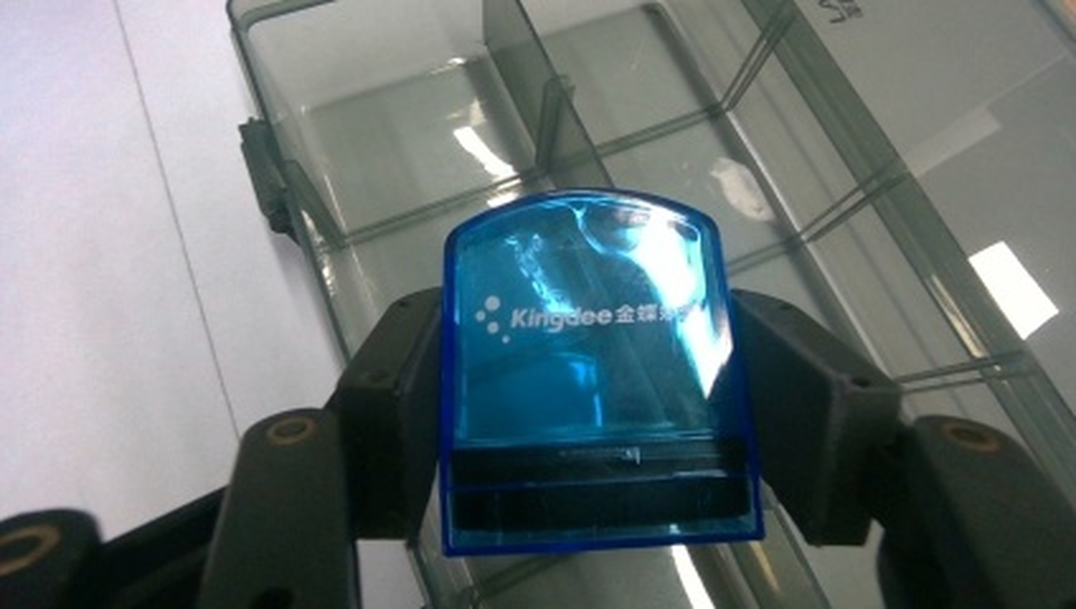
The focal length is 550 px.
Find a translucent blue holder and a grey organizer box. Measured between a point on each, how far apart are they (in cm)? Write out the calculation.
Translucent blue holder: pixel (600, 437), depth ≈ 7.7 cm
Grey organizer box: pixel (445, 107), depth ≈ 16.9 cm
Gap across the image ≈ 8.7 cm
Depth gap = 16.9 − 7.7 = 9.2 cm
Total distance = √(gap across the image² + depth gap²) = √(8.7² + 9.2²) = 12.7 cm
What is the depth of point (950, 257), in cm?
12.1
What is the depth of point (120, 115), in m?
0.162
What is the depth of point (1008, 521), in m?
0.051
